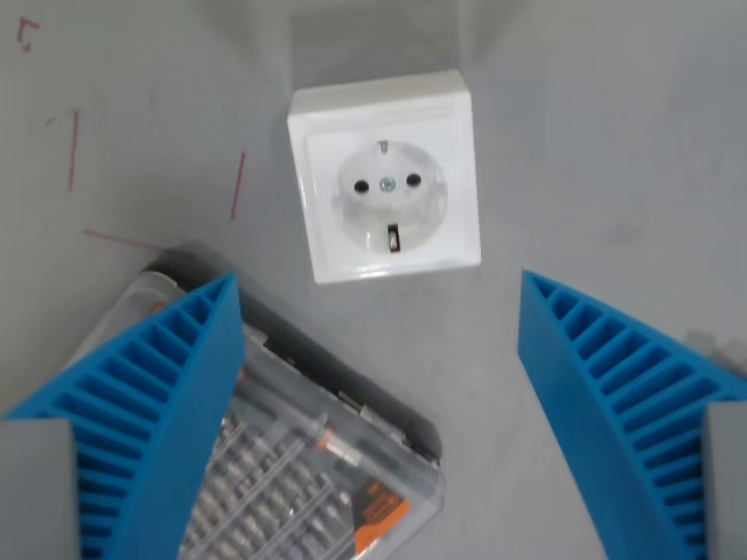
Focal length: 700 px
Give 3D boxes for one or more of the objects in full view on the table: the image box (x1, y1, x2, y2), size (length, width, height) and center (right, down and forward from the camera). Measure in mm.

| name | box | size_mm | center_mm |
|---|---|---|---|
| white power socket | [288, 71, 481, 284] | [63, 60, 49] | [5, -41, 263] |

